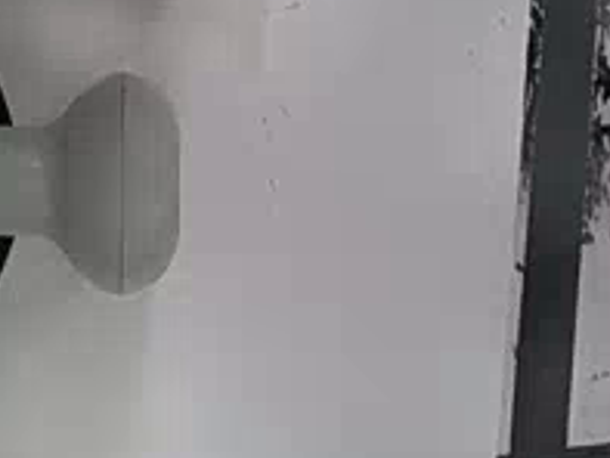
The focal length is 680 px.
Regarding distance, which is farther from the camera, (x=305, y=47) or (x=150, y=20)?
(x=305, y=47)

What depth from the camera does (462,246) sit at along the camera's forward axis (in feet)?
1.408

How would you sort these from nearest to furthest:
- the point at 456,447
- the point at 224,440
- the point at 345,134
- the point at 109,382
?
the point at 109,382 < the point at 224,440 < the point at 345,134 < the point at 456,447

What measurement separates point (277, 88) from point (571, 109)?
2033 millimetres

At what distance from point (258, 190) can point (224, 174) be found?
0.022 m

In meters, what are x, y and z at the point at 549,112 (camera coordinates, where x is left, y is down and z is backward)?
(-0.710, -0.347, -2.065)

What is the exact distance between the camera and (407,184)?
39.0 centimetres

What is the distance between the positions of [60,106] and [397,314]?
0.224 meters

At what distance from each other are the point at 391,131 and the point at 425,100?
0.122 feet

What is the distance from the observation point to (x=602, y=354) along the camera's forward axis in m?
2.337

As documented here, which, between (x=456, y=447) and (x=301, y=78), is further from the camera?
(x=456, y=447)

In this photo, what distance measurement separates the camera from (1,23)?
0.226 metres

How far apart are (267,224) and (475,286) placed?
0.577 feet

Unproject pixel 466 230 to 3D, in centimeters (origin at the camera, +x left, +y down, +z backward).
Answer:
(-9.7, 0.0, -43.2)

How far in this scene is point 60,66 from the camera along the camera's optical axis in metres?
0.243

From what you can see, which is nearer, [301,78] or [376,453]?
[301,78]

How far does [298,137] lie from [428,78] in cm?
11.1

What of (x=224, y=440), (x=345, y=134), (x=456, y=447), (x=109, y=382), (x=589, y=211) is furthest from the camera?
(x=589, y=211)

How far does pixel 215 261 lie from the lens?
0.983 feet

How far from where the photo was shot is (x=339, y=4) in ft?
1.135

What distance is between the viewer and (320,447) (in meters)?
0.353

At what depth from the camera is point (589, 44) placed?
2233mm

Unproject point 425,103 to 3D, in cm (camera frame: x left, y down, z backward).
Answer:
(-6.9, -7.4, -40.0)
